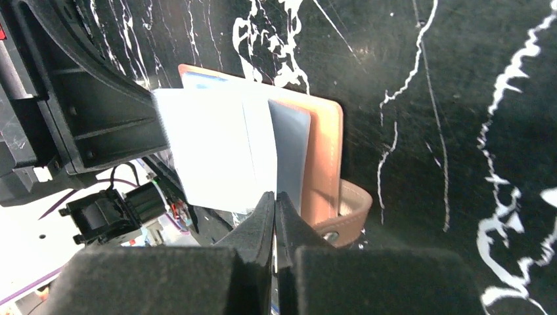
In camera coordinates, the spot at pixel (100,83) has a depth of 17.5 cm.
In camera coordinates, the spot at pixel (102,81) has a depth of 16.9 cm.
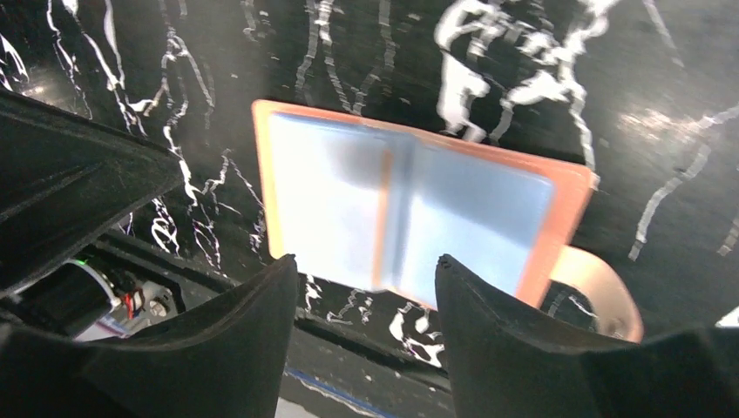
In camera coordinates, the spot at pixel (357,393) has a depth of 32.0 cm.
In camera coordinates, the spot at pixel (376,250) has a depth of 20.2 cm.
